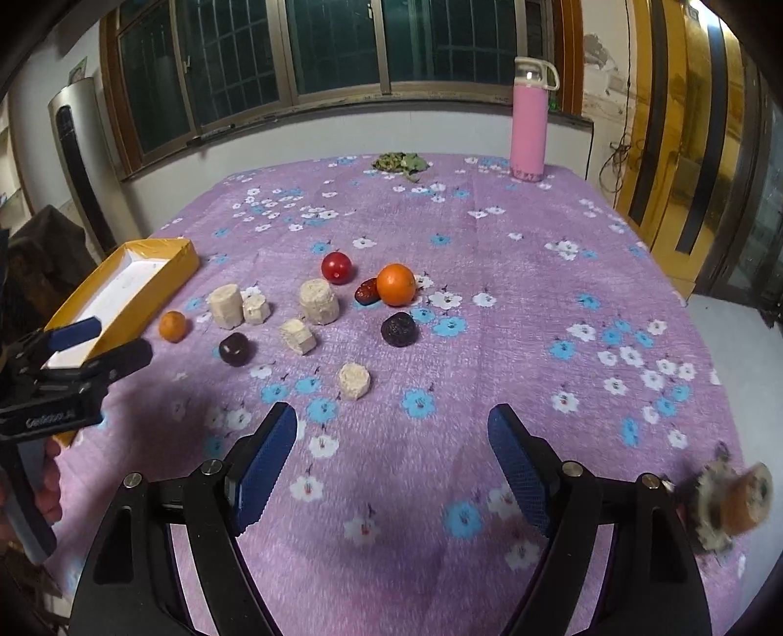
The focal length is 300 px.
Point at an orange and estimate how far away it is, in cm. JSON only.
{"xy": [395, 283], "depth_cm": 23.9}
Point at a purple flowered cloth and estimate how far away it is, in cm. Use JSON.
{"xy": [392, 524], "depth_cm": 13.9}
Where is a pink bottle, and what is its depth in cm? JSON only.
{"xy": [526, 93], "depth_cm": 35.7}
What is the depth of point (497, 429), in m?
0.101
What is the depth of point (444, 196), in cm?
42.0
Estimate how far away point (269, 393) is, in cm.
20.6
